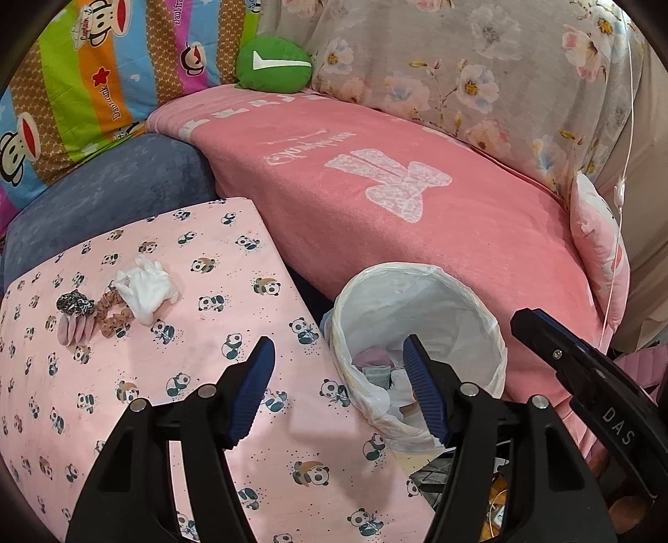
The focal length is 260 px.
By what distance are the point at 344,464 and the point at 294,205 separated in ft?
1.362

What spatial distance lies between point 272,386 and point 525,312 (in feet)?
0.769

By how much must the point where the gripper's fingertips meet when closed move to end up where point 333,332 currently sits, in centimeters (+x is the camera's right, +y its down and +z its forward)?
(-0.7, 3.0, 14.7)

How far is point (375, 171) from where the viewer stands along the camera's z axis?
1.600ft

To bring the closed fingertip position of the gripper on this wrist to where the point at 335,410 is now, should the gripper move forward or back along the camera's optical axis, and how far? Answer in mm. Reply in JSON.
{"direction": "forward", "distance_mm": 105}

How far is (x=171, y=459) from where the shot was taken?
16.2 cm

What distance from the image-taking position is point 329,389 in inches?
9.81

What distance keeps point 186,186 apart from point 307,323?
58.7cm

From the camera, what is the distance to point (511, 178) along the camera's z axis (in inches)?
26.40

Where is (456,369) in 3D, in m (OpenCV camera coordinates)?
(0.190, 0.156, 0.367)

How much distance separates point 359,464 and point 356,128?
0.761 m

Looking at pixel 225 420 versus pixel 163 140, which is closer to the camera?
pixel 225 420

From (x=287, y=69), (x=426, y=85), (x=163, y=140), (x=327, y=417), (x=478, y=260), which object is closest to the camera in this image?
(x=327, y=417)

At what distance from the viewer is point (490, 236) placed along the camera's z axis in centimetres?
42.7

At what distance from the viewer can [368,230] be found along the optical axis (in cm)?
40.2

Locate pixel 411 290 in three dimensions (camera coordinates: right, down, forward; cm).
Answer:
(11.3, 2.6, 39.7)

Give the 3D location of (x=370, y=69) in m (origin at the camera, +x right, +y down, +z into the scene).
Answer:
(0.121, -0.808, 0.775)

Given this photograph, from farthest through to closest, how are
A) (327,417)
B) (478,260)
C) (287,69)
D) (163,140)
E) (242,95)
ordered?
(287,69) > (242,95) > (163,140) > (478,260) > (327,417)

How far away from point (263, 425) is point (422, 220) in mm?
374

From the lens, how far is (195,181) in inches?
24.60

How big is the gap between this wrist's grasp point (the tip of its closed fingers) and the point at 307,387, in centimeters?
14.7

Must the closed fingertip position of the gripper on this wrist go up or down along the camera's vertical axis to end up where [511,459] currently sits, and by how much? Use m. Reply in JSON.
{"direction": "down", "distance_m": 0.028}

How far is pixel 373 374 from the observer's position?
428mm

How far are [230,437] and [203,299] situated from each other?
0.879 feet

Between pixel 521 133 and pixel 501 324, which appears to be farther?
pixel 521 133

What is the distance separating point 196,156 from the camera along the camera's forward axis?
1.918ft
